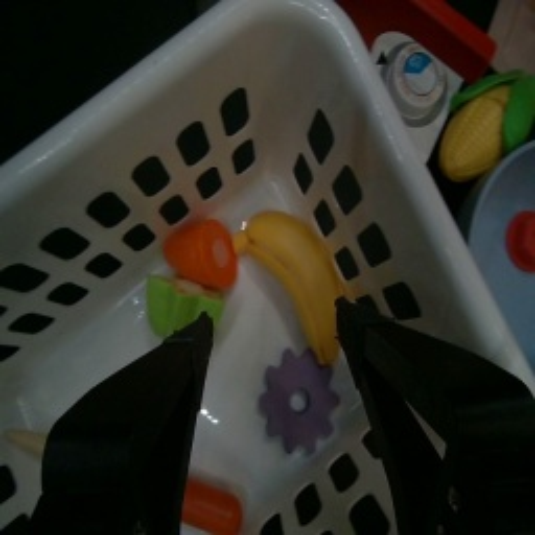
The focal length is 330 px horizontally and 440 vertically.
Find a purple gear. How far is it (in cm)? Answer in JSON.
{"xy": [297, 402], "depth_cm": 23.1}
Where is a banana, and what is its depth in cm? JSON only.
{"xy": [281, 243], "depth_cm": 21.6}
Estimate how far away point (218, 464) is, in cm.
23.0
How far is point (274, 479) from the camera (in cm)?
22.9
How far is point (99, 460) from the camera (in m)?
0.069
